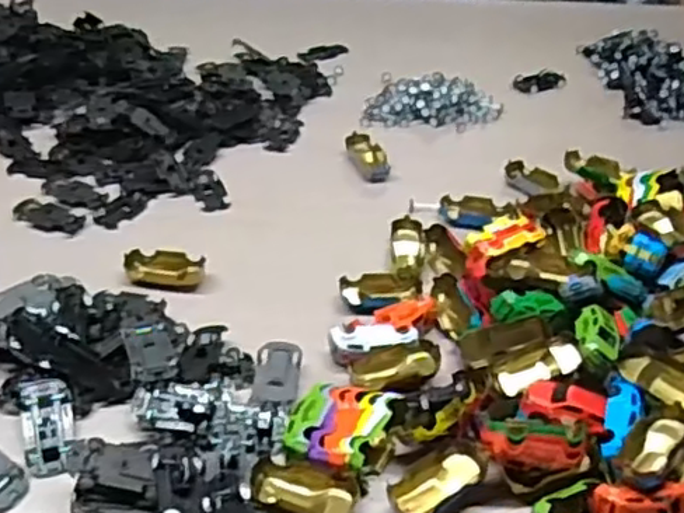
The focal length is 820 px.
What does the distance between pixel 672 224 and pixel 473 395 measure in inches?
9.81

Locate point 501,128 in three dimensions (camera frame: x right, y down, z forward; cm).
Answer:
(17.2, -13.8, 88.6)

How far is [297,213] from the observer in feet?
2.424

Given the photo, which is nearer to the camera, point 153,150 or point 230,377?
point 230,377

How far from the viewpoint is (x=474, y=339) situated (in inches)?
23.49

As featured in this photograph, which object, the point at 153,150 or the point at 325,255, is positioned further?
the point at 153,150

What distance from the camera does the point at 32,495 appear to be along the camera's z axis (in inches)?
19.42

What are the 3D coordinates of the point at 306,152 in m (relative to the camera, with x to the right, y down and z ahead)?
(-0.036, -0.106, 0.828)

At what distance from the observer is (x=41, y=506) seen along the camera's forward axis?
485mm

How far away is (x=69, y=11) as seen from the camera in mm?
958

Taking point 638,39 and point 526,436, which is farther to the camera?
point 638,39

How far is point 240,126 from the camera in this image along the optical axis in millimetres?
845

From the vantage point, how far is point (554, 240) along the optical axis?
68.7 cm

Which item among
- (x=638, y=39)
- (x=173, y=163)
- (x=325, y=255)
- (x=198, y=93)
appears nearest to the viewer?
(x=325, y=255)

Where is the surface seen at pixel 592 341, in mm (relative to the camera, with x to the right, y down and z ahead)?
(173, 59, 569)

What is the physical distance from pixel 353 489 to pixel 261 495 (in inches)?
2.20

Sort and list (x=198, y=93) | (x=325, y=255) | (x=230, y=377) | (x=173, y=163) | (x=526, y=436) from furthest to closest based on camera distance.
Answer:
1. (x=198, y=93)
2. (x=173, y=163)
3. (x=325, y=255)
4. (x=230, y=377)
5. (x=526, y=436)

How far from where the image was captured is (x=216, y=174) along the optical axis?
780 mm

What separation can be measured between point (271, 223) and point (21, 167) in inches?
9.96

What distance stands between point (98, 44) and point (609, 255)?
59.2 cm

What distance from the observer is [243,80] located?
89.1cm

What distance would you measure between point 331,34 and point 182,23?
0.624 ft

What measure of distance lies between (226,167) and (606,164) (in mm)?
360
